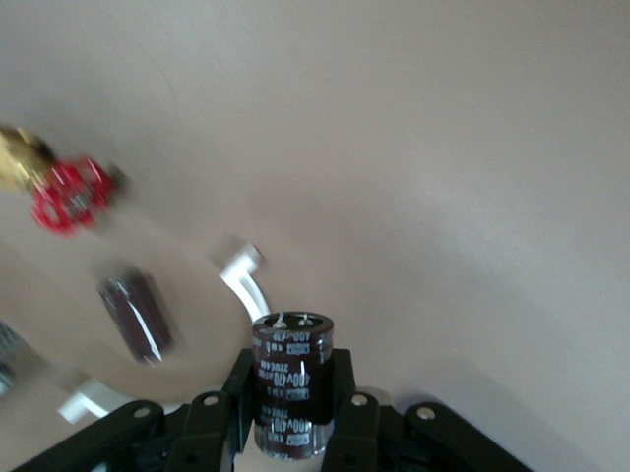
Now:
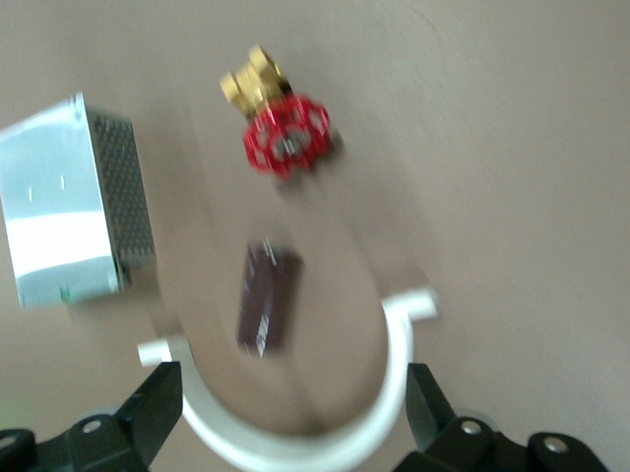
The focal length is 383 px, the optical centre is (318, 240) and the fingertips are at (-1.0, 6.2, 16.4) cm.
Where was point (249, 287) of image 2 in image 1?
[119, 318]
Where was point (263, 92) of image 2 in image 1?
[24, 165]
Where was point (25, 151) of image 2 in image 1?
out of view
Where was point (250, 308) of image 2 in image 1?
[131, 331]
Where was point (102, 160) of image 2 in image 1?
out of view
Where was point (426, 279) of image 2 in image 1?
[244, 240]
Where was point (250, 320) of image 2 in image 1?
[137, 339]
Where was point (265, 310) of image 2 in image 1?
[142, 326]
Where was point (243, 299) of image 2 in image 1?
[121, 329]
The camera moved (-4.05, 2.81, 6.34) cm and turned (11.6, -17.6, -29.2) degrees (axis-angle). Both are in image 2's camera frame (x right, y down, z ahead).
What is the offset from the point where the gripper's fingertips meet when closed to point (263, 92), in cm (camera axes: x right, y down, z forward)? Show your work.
Match in image 1: (24, 165)
Lens distortion: small
Corrected for the turn = (24, 165) rotated by (-11.6, 17.6, 29.2) degrees = (224, 163)
Shift in y = 163 − 92 = 71 px
Pixels from centre = 163 − 240 = -77 px
Depth = (focal length × move down − pixels from centre × move ahead) / shift = (383 × 2.81 − (-77) × 6.34) / 71 = (1076.23 − (-488.18)) / 71 = 1564.41 / 71 = 22.0 cm
Right of the camera = (x − centre x) × depth / focal length = (263 − 318) × 22.0 / 383 = -3.2 cm
Down from the camera = (y − centre y) × depth / focal length = (92 − 240) × 22.0 / 383 = -8.5 cm
Offset = (right, down, depth) − fingertips = (-3.2, -8.5, 22.0) − (-1.0, 6.2, 16.4) = (-2.2, -14.7, 5.6) cm
Between the fingers? no
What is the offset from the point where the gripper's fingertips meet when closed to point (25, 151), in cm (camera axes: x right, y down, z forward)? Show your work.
Match in image 1: out of view, so can't triangulate
Depth ≈ 26.8 cm
Right of the camera ≈ -20.8 cm
Down from the camera ≈ -6.3 cm
Offset = (right, down, depth) − fingertips = (-20.8, -6.3, 26.8) − (-1.0, 6.2, 16.4) = (-19.8, -12.5, 10.4) cm
Between the fingers? no
